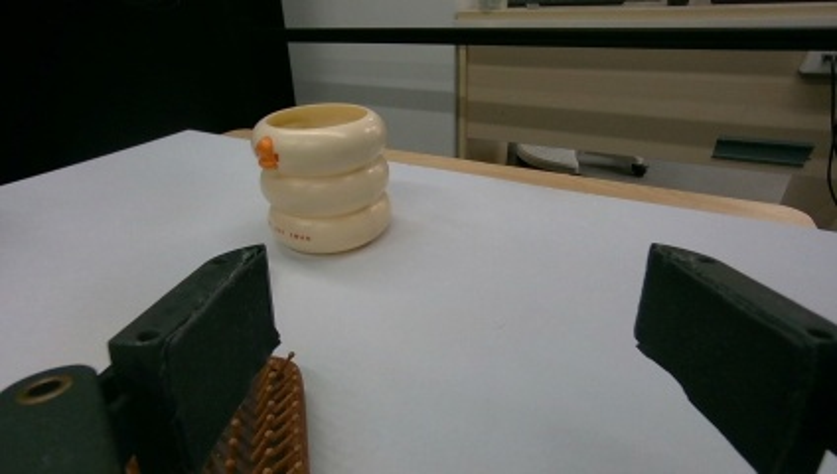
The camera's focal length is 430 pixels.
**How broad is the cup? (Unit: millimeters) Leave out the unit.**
95

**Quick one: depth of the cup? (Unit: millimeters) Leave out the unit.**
309

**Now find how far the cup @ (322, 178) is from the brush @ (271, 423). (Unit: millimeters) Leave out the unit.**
175

